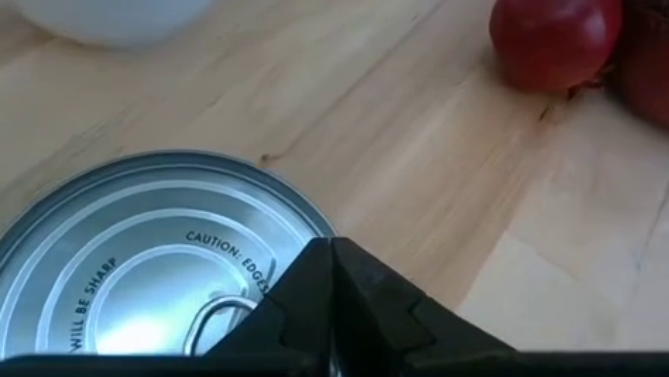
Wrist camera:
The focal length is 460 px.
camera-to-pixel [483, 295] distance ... 15.3 cm
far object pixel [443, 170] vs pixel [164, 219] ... pixel [443, 170]
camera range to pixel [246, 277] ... 11.8 cm
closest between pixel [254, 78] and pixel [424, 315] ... pixel [424, 315]
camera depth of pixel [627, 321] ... 16.1 cm
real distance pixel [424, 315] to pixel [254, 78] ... 13.0 cm
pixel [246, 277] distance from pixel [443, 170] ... 8.9 cm
